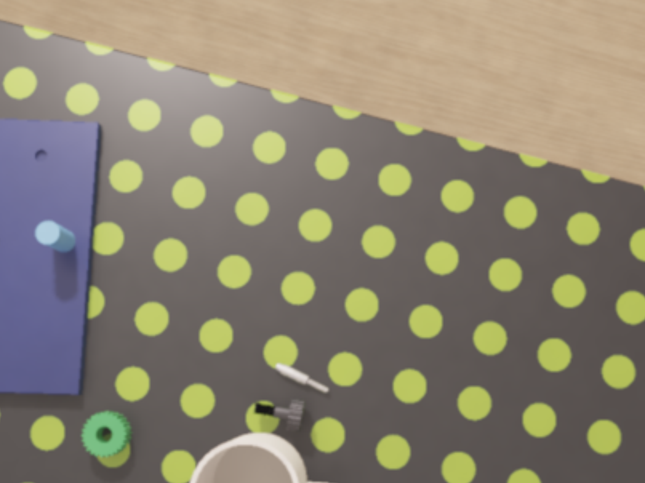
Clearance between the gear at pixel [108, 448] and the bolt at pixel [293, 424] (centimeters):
9.5
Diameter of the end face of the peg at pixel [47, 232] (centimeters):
1.7
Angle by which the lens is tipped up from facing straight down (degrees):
9
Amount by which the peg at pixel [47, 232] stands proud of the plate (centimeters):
4.1
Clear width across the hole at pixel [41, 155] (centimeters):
1.0
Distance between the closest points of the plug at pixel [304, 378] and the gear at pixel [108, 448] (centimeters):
11.9
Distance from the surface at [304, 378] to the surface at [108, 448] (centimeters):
15.5
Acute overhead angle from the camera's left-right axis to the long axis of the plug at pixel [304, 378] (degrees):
26
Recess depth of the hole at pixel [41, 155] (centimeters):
0.4
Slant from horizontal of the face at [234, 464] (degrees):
0
